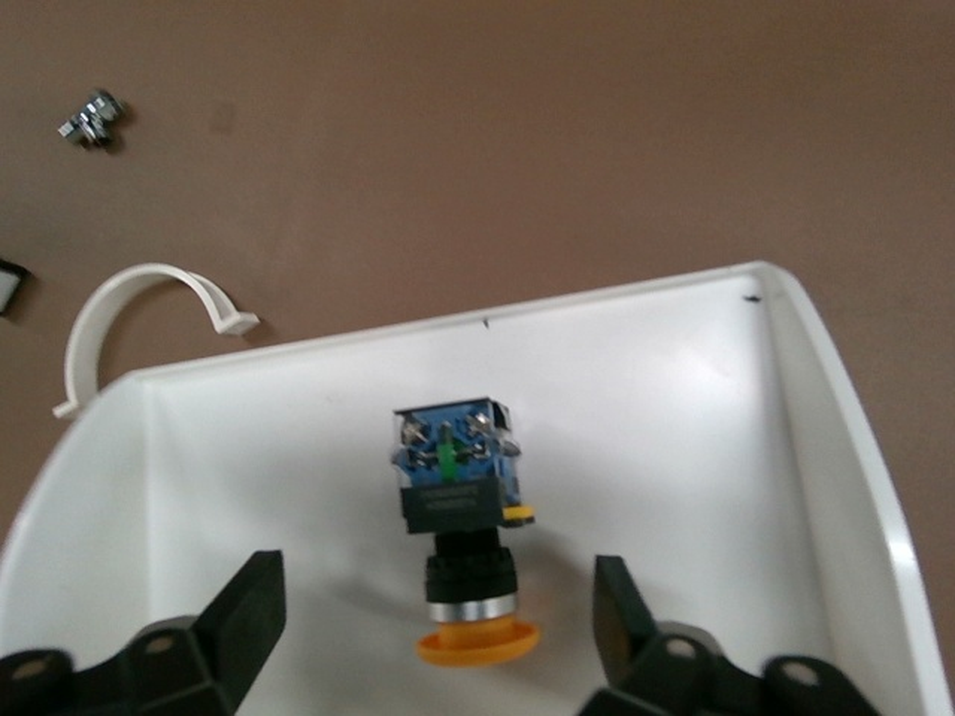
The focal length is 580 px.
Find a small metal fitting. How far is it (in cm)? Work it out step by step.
Position in the image: (87, 127)
Edges: (82, 109), (112, 140)
Size in the image = sqrt((112 - 82)^2 + (140 - 109)^2) = 43 px
Real size ≈ 3.9 cm
Distance from the camera = focal length * real size / size in the image = 580 * 3.9 / 43 = 52.6 cm
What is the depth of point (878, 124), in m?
0.377
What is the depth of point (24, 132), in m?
0.562
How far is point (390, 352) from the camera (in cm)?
21.1
